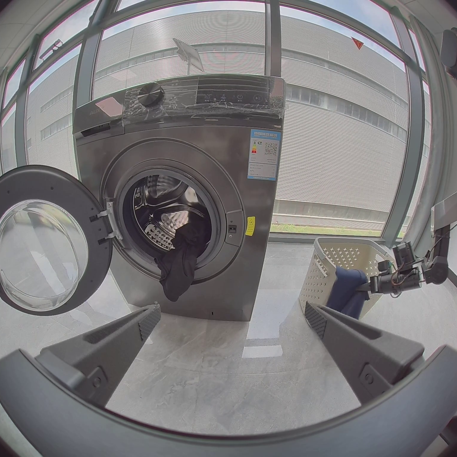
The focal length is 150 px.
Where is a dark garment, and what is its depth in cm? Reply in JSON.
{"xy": [177, 264], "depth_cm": 45.7}
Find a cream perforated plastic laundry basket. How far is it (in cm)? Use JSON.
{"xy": [347, 253], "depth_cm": 63.8}
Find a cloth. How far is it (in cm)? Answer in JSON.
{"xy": [347, 300], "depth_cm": 42.8}
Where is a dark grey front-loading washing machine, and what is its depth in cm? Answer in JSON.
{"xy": [171, 153], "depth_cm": 32.7}
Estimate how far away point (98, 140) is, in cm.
30.1
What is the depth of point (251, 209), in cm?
37.2
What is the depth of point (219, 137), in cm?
30.0
